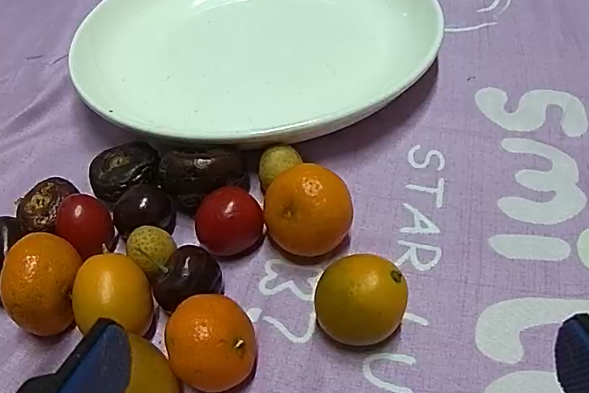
The true width of the red fruit at 227,220 is 0.031 m.
The red fruit at 227,220 and the small orange at 209,332 are 0.059 m apart.
